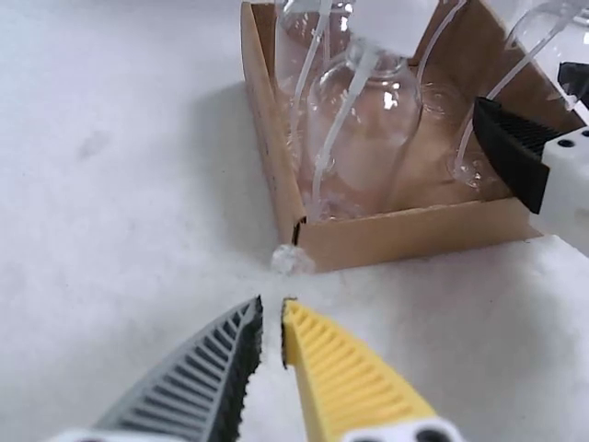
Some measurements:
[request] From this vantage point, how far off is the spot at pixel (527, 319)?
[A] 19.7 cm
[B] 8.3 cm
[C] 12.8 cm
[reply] A
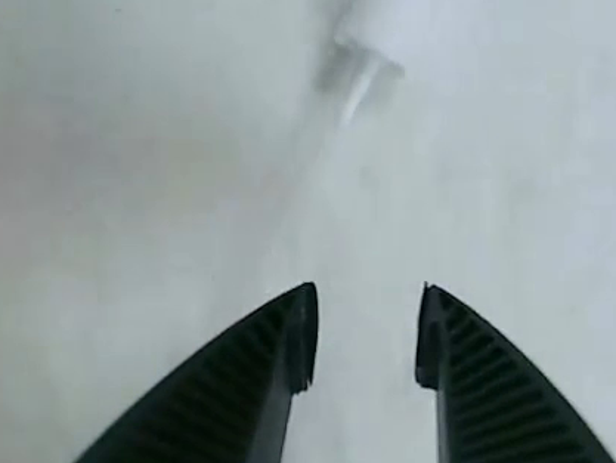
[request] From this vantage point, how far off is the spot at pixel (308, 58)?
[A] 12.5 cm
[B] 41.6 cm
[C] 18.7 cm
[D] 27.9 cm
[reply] C
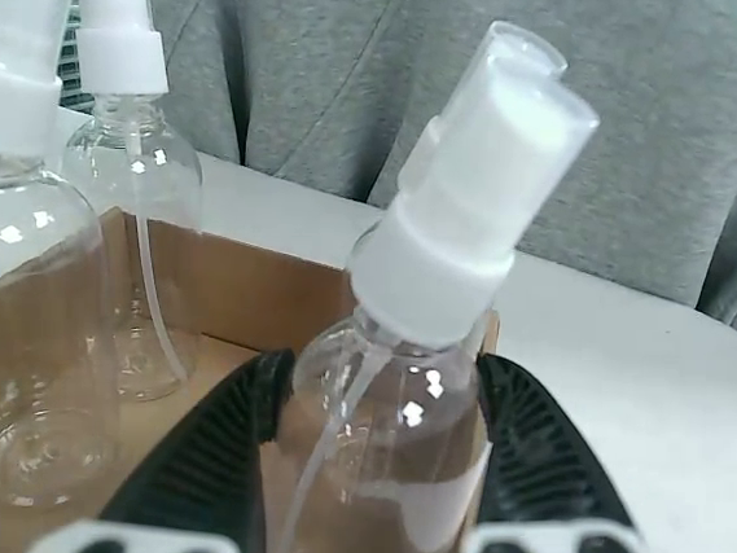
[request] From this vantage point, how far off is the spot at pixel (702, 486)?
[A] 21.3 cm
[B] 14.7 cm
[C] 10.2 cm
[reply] A
